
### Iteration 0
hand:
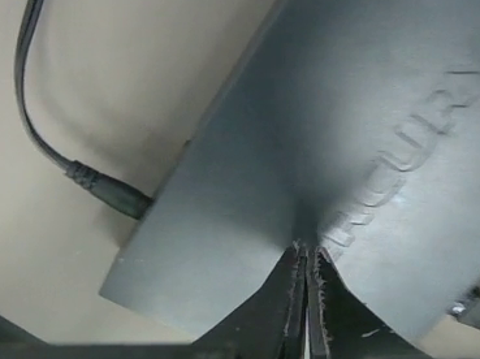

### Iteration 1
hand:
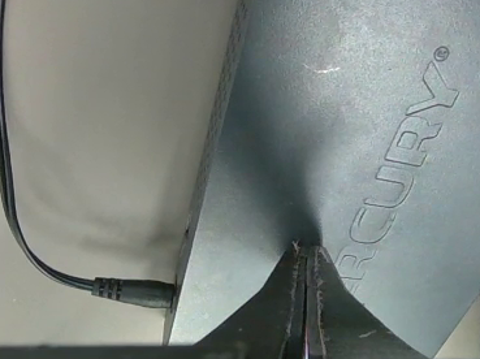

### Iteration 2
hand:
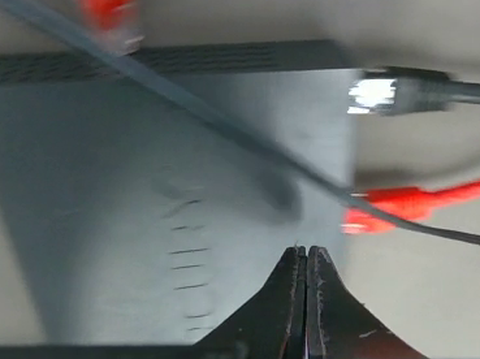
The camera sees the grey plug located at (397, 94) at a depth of 145 millimetres.
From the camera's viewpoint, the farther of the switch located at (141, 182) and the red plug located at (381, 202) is the red plug.
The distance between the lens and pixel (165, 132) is 136 millimetres.
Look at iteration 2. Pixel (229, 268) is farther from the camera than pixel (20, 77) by 32 millimetres.
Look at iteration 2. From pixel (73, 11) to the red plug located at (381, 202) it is 112 millimetres.
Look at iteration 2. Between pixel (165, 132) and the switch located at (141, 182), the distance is 17 millimetres.
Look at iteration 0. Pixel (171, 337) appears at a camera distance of 205 millimetres.
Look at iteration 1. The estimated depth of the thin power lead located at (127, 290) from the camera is 168 millimetres.
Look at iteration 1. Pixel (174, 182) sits 163 millimetres from the camera.
